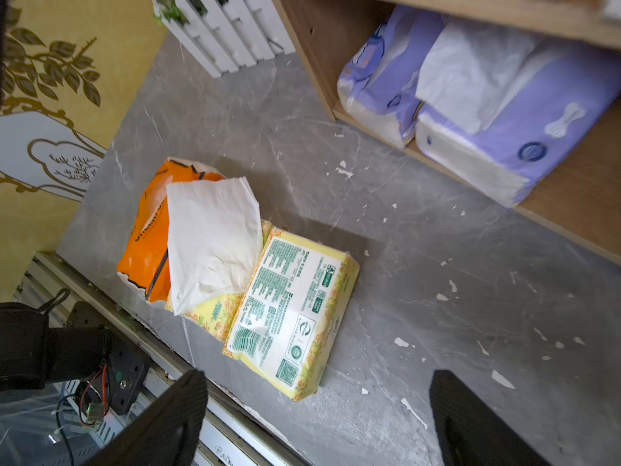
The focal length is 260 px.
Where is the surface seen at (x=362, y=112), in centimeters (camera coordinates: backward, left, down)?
(-25.2, -5.1, -10.8)

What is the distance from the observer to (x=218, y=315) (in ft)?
0.869

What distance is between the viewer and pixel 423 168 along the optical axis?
0.276 m

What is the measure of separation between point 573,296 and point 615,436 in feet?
0.289

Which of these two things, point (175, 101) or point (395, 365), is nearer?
point (395, 365)

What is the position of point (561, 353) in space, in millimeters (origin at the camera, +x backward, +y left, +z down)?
(-197, -192, 87)

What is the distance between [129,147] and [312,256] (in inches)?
18.46

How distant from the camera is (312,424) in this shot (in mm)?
252

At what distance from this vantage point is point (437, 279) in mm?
243

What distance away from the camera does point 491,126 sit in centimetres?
18.2

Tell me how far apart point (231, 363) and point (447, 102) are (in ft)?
1.042

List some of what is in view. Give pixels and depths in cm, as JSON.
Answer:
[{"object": "orange pack", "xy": [147, 234], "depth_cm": 29.9}, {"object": "green-labelled pack", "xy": [292, 311], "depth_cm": 23.3}]

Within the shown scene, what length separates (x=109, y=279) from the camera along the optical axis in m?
0.427

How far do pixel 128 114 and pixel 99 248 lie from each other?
0.262 m

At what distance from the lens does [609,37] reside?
0.090m

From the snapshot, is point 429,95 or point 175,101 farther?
point 175,101

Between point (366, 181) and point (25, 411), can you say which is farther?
point (25, 411)

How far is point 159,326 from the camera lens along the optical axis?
360mm
